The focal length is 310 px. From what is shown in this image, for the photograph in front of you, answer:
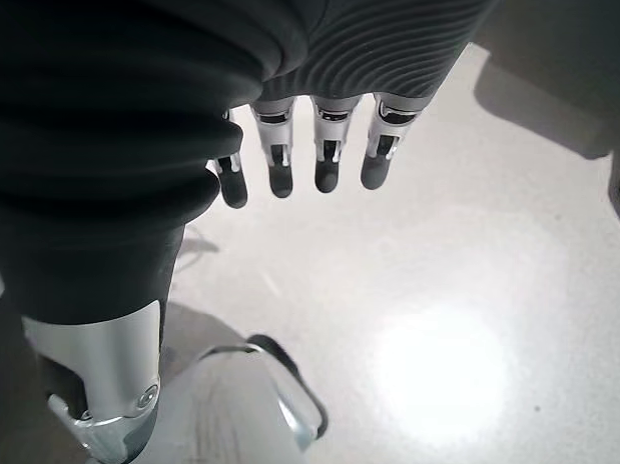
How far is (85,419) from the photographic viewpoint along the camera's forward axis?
0.061 meters

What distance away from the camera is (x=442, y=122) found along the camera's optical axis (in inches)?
27.83

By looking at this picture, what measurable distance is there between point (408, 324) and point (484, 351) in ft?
0.465

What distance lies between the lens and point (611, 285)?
0.602 metres

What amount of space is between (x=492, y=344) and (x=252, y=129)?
659 mm

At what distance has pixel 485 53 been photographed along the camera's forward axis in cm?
75.7

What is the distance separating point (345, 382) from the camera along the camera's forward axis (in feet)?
1.833

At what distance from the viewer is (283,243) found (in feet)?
2.095

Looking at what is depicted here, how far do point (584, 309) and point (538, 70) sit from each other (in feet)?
1.800

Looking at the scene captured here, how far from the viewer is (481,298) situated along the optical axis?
59.8 centimetres

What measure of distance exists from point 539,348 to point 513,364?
5.9 cm

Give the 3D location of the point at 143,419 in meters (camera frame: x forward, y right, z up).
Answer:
(0.072, -0.039, -0.045)

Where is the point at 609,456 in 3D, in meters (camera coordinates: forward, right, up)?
(0.520, 0.511, -0.383)

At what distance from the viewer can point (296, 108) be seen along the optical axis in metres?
0.727

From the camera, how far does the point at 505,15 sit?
0.787 metres

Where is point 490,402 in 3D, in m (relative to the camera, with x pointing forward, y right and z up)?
(0.547, 0.316, -0.300)

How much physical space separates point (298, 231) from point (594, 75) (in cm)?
78.8

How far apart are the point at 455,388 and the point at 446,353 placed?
59 millimetres
